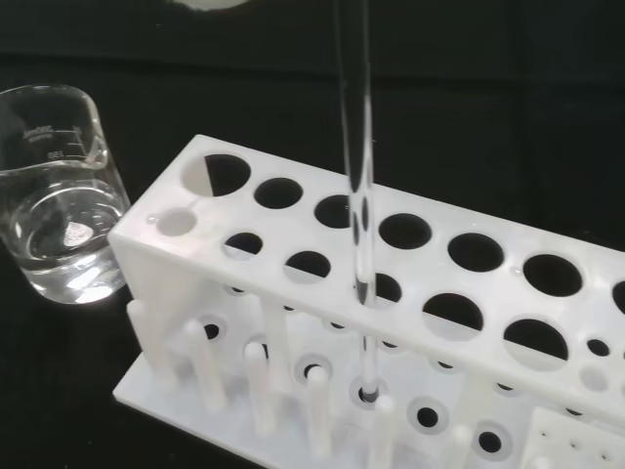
So how far away from us is the spot at pixel (117, 181) in this picture? Give it in centimetres. Roughly is fine. Write numbers in words.
Thirty centimetres
How far from the camera would you say the spot at pixel (266, 155) is? Give it in centimetres. Roughly is fine. Write numbers in words.
Twenty-seven centimetres
How far into the scene is the spot at pixel (306, 22), counting from the camera? Give it in centimetres. Roughly is fine. Write numbers in words.
Fifty-two centimetres
